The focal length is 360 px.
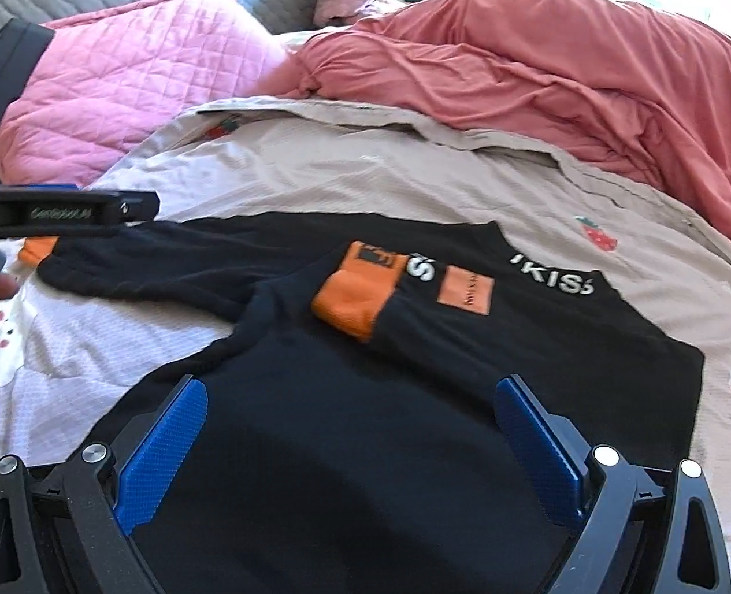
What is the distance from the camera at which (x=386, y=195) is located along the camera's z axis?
1.295 feet

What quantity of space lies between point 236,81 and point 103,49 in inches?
11.04

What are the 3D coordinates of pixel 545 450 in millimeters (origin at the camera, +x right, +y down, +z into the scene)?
(47, 40, 78)

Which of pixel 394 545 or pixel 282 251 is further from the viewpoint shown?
pixel 282 251

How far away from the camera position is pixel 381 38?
1.746 ft

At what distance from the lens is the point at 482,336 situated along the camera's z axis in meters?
0.254

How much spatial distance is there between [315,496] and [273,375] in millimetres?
83

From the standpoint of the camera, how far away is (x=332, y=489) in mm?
166

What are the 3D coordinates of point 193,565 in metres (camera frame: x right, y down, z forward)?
(-0.085, 0.140, 0.127)

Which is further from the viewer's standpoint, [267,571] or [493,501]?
[493,501]

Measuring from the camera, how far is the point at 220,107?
461mm

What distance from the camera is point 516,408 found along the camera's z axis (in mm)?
96

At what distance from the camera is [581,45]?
1.307 feet

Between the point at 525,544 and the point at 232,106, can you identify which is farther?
the point at 232,106

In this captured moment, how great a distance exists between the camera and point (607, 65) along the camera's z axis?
39.0cm

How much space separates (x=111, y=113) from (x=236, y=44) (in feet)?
1.000

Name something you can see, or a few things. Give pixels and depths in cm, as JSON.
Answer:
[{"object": "coral duvet", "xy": [608, 58], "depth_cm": 38.1}, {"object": "black sweater", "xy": [464, 377], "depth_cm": 22.4}, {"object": "beige strawberry-print sheet", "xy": [406, 174], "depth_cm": 41.8}]

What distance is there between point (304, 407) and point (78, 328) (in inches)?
8.24
